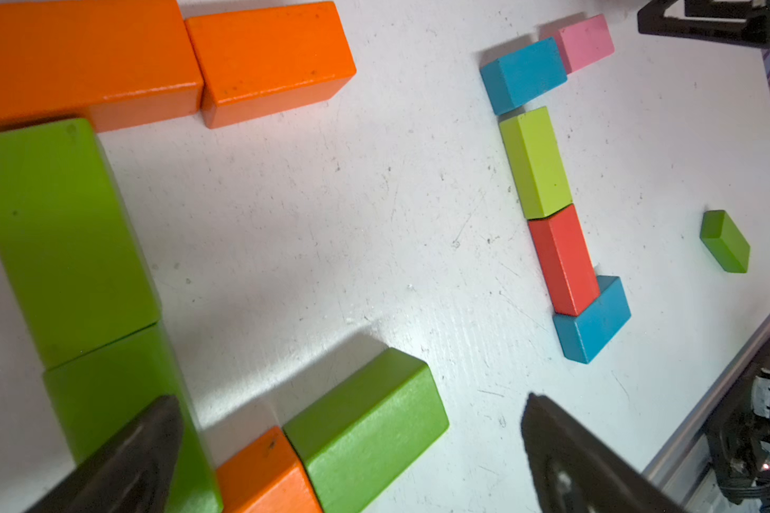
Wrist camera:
So how long's the green block at (x=362, y=434)? Use inches. Return JSON.

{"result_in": 2.3}

Judging from the image, how far is the green block at (x=362, y=434) from the blue block at (x=587, y=330)? Use inches. Return JSON.

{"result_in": 6.7}

Which object has the greater depth, the blue block at (x=587, y=330) or the green block at (x=362, y=434)? Return JSON.

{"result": "blue block"}

If I'm looking through this camera, how far away is the orange block at (x=97, y=59)? Use inches. Return JSON.

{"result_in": 4.1}

